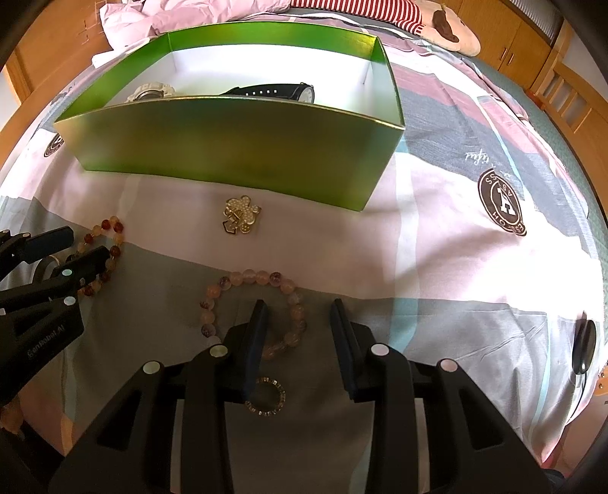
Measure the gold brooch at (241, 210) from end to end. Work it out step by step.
True size ≈ 2.5 cm
Edges: (229, 233), (248, 197)
Apparent size = √((248 − 229)² + (233 − 197)²) = 41 px
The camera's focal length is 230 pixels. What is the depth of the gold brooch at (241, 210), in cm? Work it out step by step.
Depth = focal length × true size ÷ apparent size = 230 × 2.5 ÷ 41 = 14.0 cm
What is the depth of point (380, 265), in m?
0.138
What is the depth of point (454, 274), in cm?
13.5
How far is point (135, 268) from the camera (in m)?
0.125
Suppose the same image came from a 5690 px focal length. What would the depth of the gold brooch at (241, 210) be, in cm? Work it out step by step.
Depth = focal length × true size ÷ apparent size = 5690 × 2.5 ÷ 41 = 347.0 cm
